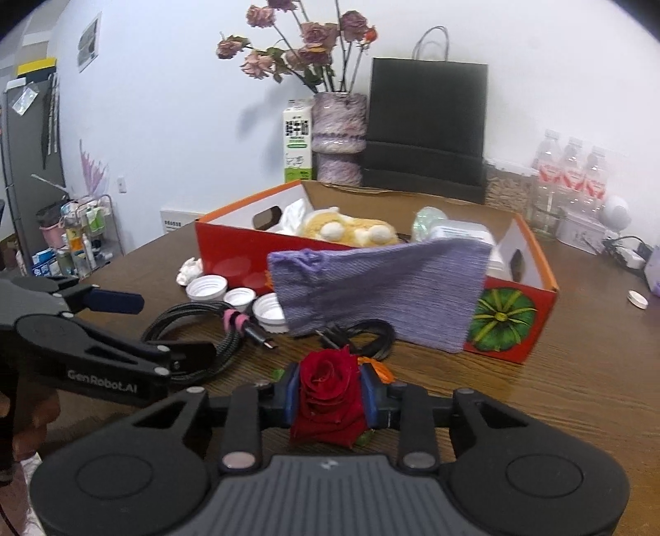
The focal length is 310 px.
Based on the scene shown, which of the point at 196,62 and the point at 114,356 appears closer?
the point at 114,356

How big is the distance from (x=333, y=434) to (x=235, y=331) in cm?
13.2

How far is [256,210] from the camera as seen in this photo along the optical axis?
36.4 cm

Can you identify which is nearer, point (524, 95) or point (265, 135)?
point (524, 95)

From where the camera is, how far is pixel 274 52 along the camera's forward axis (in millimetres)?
530

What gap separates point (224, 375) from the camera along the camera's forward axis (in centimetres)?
21.1

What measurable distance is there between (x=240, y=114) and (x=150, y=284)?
2.487 ft

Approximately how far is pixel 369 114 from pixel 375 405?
0.647 metres

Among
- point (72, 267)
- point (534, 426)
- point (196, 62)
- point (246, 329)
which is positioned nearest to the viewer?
point (534, 426)

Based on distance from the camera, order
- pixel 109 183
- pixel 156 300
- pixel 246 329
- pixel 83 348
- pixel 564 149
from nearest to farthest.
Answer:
pixel 83 348
pixel 246 329
pixel 156 300
pixel 564 149
pixel 109 183

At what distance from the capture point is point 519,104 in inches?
19.26

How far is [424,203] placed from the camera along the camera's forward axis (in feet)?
1.306

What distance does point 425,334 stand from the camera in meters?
0.229

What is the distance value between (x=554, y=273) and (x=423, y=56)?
56.8cm

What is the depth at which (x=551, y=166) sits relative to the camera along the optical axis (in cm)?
48.5

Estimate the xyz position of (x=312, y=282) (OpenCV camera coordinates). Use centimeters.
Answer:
(-1.2, -1.0, 19.6)

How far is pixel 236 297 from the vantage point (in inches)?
11.13

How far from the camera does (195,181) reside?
1.040 m

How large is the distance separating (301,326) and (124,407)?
0.151 meters

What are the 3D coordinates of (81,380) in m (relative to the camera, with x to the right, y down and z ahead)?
(-0.105, 0.035, 0.094)

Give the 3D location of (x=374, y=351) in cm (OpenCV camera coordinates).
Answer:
(3.2, 3.9, 22.0)

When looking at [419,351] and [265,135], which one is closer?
[419,351]

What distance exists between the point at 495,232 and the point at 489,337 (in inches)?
8.90
